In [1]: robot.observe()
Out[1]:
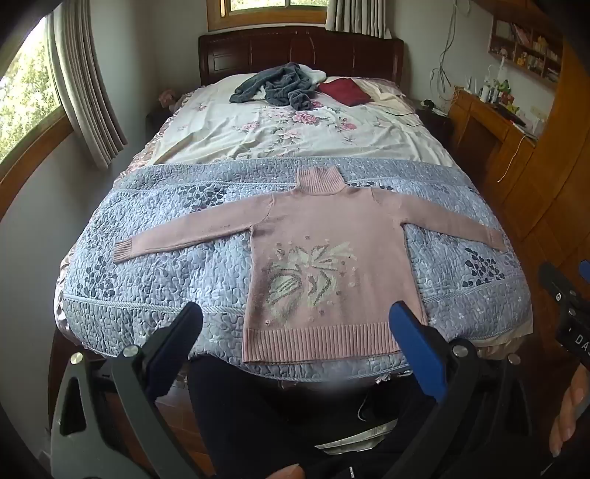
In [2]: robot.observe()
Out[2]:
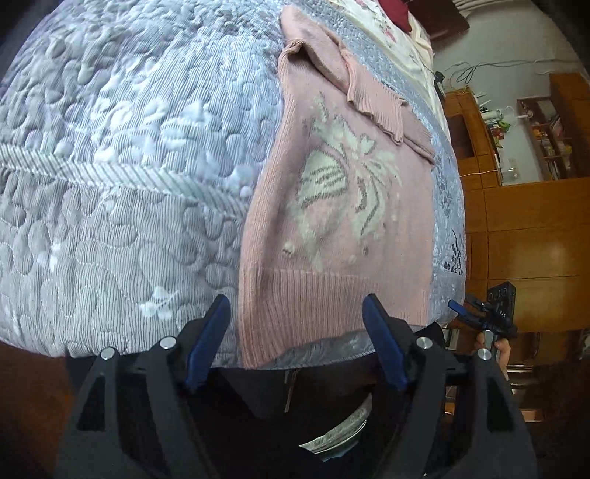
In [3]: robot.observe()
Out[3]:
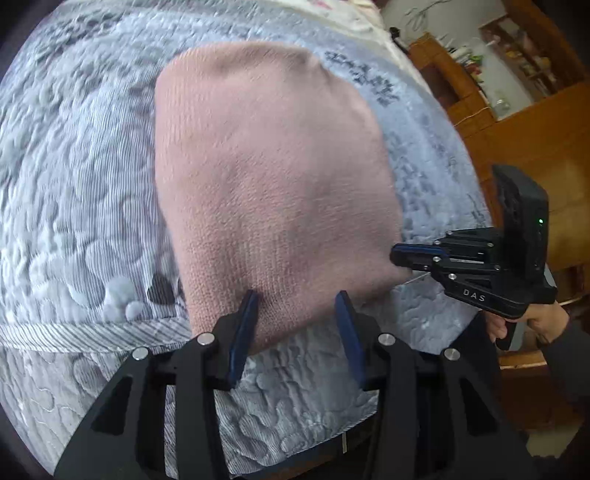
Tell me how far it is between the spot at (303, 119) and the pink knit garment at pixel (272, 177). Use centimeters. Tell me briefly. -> Straight line: 5.7 centimetres.
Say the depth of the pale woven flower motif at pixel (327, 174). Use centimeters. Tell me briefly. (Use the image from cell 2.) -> 24.6 centimetres from the camera.
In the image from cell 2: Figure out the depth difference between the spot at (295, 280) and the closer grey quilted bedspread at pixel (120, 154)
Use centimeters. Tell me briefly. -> Roughly 10.0 centimetres farther from the camera.
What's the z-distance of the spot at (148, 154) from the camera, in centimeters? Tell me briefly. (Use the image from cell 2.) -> Roughly 12.1 centimetres.
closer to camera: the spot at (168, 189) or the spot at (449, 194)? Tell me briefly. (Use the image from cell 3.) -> The spot at (168, 189), by the look of it.
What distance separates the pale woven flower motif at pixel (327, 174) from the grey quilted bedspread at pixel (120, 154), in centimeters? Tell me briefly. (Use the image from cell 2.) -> 20.5 centimetres or so.
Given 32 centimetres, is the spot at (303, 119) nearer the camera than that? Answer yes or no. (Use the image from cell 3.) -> yes
